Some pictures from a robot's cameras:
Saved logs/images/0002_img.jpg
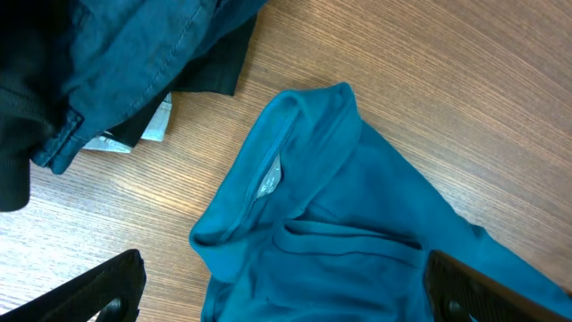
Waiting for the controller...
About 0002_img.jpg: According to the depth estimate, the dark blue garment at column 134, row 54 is 6.8 inches from the camera.
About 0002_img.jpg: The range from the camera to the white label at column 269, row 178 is 10.7 inches.
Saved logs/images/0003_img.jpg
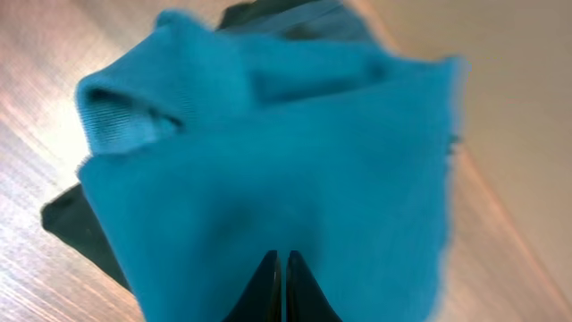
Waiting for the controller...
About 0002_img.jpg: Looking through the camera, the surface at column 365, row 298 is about 11.8 inches away.
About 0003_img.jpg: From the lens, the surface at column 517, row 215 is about 17.3 inches away.
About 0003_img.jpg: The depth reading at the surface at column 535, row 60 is 10.8 inches.
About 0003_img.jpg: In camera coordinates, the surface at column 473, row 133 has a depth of 15.4 inches.
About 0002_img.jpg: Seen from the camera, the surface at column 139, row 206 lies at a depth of 10.4 inches.
